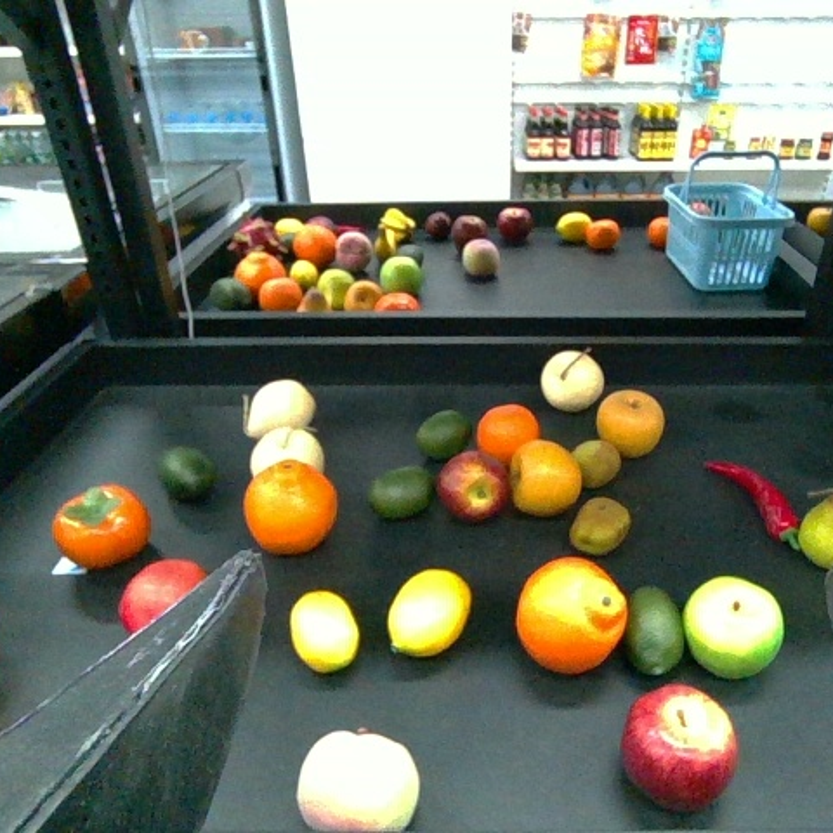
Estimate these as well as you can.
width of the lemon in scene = 7 centimetres
